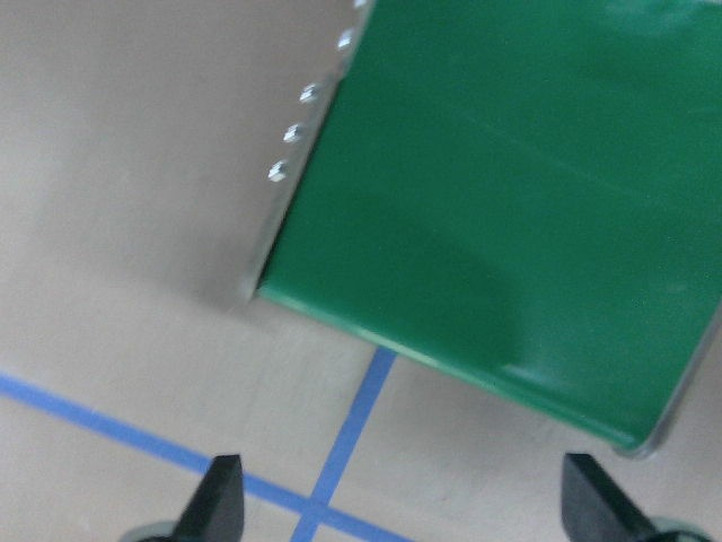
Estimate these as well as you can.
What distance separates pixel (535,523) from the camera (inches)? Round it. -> ~11in
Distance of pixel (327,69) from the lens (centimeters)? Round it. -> ~24cm
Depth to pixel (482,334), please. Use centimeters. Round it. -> ~18cm
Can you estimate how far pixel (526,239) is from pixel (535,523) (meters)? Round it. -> ~0.17m
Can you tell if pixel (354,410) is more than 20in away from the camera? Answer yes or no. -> no
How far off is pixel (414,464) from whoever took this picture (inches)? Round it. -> ~10in
